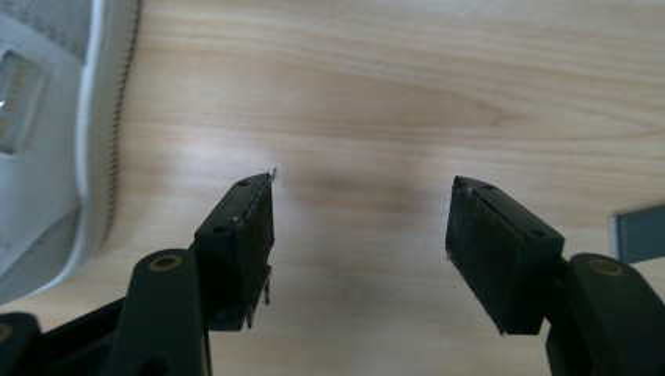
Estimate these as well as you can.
Query: From the camera, how far is pixel (72, 202)?
Result: 117 mm
Query: How far does the camera sit from pixel (472, 187)?
Result: 93 mm
Query: How far back from the lens is pixel (243, 116)?
Result: 123 mm
Query: How far away from the viewer does pixel (391, 143) sit?
Result: 124 mm
